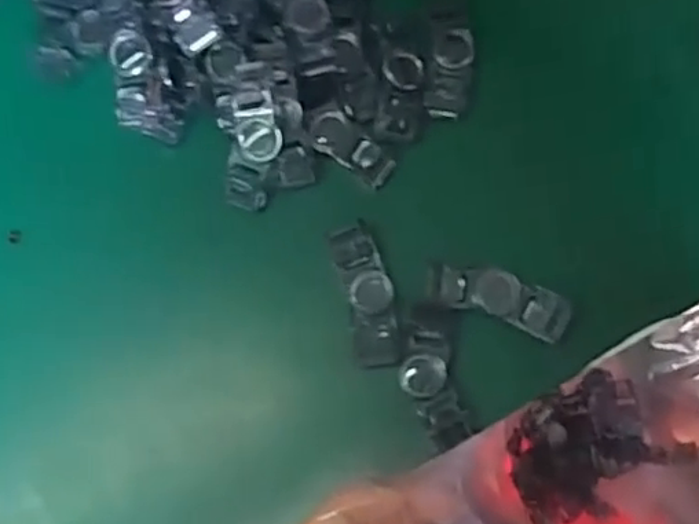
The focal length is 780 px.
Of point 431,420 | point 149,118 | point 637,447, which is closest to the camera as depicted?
point 431,420

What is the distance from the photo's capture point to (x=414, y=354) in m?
0.317

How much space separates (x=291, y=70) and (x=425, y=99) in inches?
2.35

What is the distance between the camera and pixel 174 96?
0.340m

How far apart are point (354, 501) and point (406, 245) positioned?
11.0cm

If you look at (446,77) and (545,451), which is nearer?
(446,77)

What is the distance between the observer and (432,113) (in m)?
0.347

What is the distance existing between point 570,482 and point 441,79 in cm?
34.7

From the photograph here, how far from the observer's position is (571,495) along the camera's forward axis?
56.1 centimetres

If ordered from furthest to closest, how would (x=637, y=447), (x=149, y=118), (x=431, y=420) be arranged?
(x=637, y=447) > (x=149, y=118) > (x=431, y=420)

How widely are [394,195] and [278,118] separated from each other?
5.9 centimetres

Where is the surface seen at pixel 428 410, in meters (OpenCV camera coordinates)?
(0.031, 0.059, 0.308)

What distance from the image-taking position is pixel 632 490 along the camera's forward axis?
1.808 ft

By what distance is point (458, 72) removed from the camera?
0.346 meters

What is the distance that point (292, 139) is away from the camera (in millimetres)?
335

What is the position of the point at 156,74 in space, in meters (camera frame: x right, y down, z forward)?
(-0.083, -0.080, 0.342)

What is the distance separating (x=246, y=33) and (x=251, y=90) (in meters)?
0.030

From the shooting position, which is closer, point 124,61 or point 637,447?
point 124,61

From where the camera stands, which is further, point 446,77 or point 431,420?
point 446,77

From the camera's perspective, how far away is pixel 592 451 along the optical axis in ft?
1.856

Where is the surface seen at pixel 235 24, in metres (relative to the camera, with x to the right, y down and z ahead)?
(-0.048, -0.101, 0.341)

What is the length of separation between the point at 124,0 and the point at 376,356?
0.189 m

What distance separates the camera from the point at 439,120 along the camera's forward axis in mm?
348
